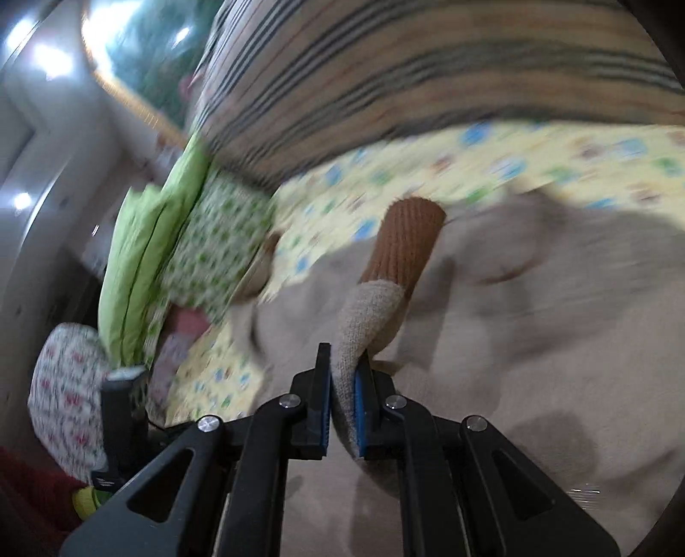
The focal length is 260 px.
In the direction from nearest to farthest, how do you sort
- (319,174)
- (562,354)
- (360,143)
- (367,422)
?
(367,422)
(562,354)
(360,143)
(319,174)

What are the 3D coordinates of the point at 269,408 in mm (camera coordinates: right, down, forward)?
(-22, 39, 73)

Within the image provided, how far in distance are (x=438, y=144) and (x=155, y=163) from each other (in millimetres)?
2322

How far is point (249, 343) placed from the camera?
0.416 m

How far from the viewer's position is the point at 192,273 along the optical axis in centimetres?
56.5

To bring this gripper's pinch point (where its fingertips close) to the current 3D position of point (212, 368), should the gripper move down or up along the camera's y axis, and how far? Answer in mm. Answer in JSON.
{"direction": "down", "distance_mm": 144}

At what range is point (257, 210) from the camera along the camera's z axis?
58.5 cm

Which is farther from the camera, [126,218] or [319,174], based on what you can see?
[126,218]

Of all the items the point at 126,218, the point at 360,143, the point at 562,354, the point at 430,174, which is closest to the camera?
the point at 562,354

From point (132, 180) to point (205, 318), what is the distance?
8.275 feet

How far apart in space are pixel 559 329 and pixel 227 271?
0.612 m

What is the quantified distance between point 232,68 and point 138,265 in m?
0.485

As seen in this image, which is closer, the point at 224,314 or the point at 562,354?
the point at 562,354

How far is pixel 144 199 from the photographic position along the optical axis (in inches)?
21.79

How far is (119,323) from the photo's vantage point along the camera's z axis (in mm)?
484

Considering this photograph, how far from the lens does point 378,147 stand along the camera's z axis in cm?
31.9

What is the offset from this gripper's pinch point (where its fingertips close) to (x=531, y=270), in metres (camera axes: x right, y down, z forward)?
(0.123, -0.045, 0.009)

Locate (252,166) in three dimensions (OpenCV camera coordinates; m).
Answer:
(-0.198, -0.267, 0.537)

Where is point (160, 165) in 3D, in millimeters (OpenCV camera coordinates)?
(-1450, -953, 1619)

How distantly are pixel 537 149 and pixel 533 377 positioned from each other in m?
0.193

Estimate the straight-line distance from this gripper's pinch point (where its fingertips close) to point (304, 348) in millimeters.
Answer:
174

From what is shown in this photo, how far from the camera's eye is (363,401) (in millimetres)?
78

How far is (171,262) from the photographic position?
557mm

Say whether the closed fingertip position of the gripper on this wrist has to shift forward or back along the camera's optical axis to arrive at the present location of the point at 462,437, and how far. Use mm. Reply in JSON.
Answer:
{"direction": "back", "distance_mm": 67}

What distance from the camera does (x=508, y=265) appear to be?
0.496 feet

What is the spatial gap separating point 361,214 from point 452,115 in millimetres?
169

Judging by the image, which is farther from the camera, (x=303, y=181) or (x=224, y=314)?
(x=224, y=314)
